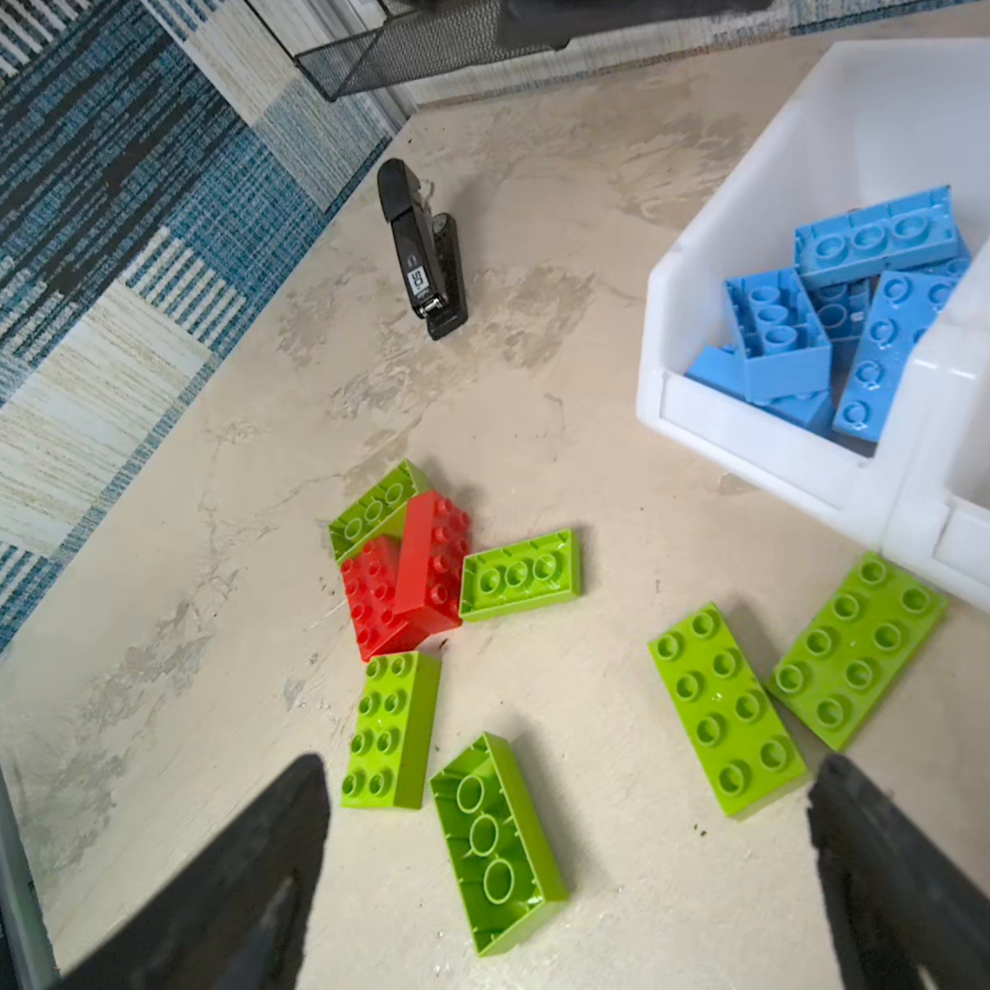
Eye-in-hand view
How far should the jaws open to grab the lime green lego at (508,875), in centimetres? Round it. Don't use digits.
four centimetres
